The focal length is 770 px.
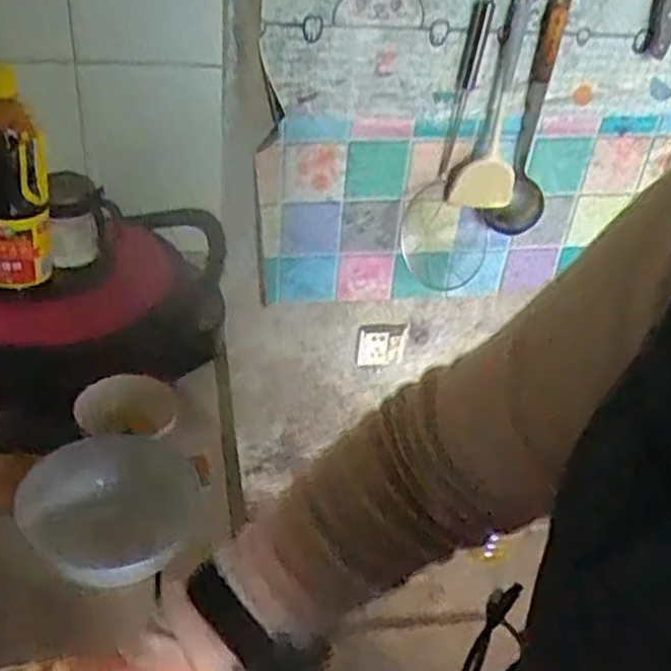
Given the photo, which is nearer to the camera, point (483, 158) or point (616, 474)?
point (616, 474)

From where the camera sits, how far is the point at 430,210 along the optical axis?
4.049ft

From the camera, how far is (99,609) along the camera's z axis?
2.491ft

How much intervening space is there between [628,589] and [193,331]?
80.4 cm

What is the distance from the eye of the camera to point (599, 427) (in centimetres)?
26.3

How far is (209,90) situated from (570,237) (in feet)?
2.158

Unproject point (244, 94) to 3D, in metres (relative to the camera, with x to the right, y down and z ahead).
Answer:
(-0.123, -0.324, 1.060)

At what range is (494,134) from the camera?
118.5 centimetres

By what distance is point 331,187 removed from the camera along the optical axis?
120.0cm

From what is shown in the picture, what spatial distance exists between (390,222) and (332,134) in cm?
16.8

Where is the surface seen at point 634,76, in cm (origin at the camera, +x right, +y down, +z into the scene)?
(43.8, -38.0, 119.6)

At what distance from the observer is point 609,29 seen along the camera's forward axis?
45.03 inches

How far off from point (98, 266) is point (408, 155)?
500 mm

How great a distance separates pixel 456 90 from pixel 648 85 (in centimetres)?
29.3

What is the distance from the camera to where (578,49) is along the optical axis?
114.5cm

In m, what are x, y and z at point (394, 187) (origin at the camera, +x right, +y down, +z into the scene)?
(0.089, -0.226, 1.206)

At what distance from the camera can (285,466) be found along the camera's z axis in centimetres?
157.4

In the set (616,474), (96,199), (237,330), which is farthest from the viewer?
(237,330)

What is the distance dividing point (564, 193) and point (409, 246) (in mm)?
260

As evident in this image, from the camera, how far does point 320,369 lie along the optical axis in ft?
4.642

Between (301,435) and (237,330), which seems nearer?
(237,330)

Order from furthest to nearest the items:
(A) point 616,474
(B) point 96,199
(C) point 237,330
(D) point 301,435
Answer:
1. (D) point 301,435
2. (C) point 237,330
3. (B) point 96,199
4. (A) point 616,474

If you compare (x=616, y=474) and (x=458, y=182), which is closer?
(x=616, y=474)
